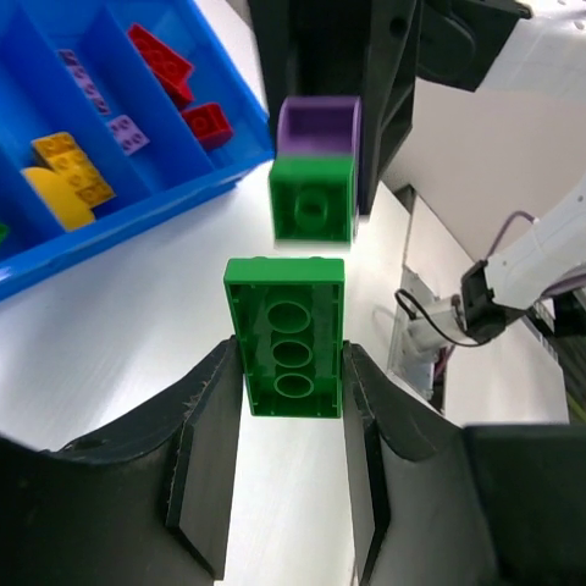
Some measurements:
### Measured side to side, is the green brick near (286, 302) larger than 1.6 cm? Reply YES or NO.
YES

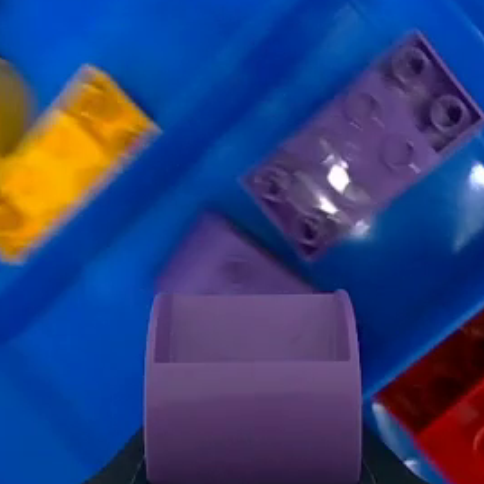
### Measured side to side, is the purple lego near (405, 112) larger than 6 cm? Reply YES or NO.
NO

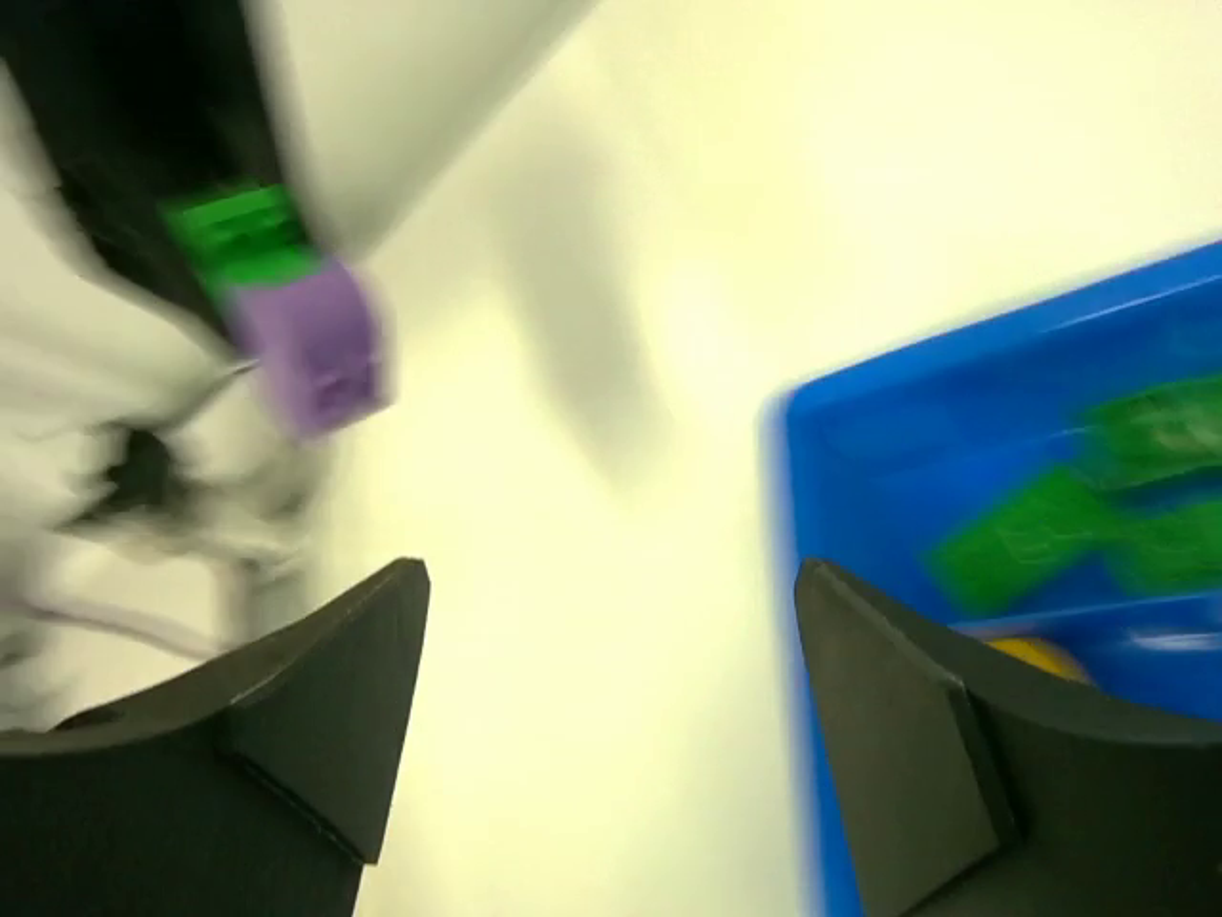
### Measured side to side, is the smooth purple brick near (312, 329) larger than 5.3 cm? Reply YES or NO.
NO

